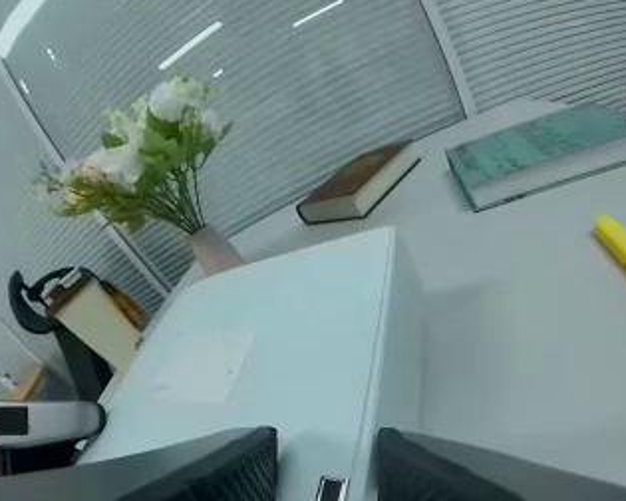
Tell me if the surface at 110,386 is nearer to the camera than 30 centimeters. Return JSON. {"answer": false}
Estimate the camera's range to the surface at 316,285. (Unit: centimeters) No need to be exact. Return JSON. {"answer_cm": 16}
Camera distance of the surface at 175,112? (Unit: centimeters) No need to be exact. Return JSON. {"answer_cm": 29}
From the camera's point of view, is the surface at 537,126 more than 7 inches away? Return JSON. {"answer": true}
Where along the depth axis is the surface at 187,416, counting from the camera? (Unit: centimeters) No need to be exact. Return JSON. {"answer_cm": 14}
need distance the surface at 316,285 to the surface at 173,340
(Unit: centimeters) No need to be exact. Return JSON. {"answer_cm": 12}
